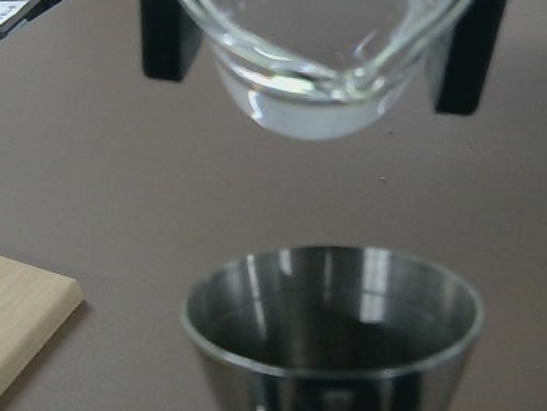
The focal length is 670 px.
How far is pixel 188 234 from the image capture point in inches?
17.22

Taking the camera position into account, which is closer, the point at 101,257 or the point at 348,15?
the point at 348,15

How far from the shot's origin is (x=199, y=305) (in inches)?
4.23

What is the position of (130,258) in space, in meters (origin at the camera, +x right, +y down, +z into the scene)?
(-0.090, 0.033, 0.424)

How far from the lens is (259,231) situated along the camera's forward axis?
17.10 inches

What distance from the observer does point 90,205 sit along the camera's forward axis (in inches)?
18.50

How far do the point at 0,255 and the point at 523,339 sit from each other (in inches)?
11.93

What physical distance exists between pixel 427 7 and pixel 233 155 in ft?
1.220

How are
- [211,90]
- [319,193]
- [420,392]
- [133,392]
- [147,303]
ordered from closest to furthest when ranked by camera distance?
[420,392]
[133,392]
[147,303]
[319,193]
[211,90]

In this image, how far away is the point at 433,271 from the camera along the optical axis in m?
0.111

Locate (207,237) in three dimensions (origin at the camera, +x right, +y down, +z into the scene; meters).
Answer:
(-0.043, 0.020, 0.434)

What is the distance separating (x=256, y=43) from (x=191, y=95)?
447 millimetres

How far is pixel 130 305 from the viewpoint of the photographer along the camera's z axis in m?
0.393

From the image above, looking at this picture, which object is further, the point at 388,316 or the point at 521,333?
the point at 521,333

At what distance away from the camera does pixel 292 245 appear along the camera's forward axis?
16.58 inches

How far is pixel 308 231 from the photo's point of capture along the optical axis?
431 millimetres

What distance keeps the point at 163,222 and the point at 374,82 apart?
32.3 cm
